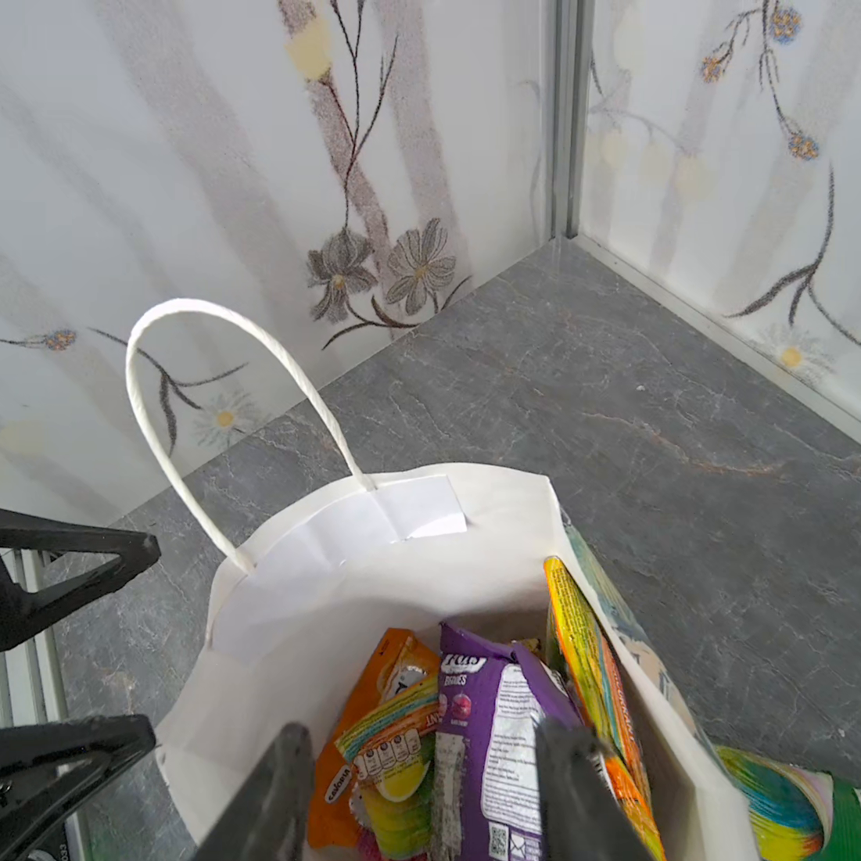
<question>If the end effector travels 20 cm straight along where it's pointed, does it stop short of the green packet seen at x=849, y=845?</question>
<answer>No</answer>
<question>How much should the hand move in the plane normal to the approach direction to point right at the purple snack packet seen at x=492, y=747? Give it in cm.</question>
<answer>4 right, 14 down</answer>
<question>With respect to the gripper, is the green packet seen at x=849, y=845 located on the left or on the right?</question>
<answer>right</answer>
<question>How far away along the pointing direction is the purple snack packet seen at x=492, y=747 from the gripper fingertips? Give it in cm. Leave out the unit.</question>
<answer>10</answer>
